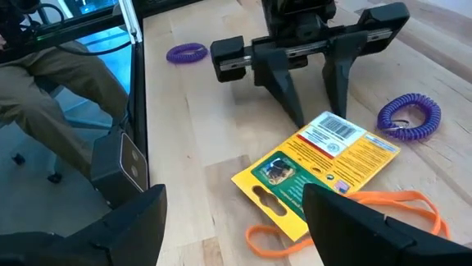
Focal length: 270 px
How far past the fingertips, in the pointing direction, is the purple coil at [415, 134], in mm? approx. 110 millimeters
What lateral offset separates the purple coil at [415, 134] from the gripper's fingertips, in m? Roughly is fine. right 0.15 meters
